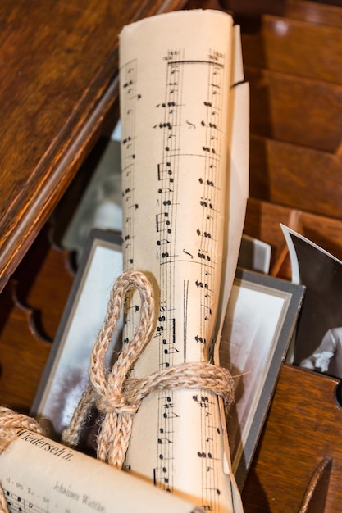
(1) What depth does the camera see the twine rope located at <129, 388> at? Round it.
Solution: 52 centimetres.
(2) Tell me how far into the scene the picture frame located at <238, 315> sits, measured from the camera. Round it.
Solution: 59 centimetres.
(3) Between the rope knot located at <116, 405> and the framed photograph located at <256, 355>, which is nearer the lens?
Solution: The rope knot.
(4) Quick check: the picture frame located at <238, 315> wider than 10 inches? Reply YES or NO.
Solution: NO.
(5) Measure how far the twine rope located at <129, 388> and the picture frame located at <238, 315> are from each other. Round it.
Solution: 11 centimetres.
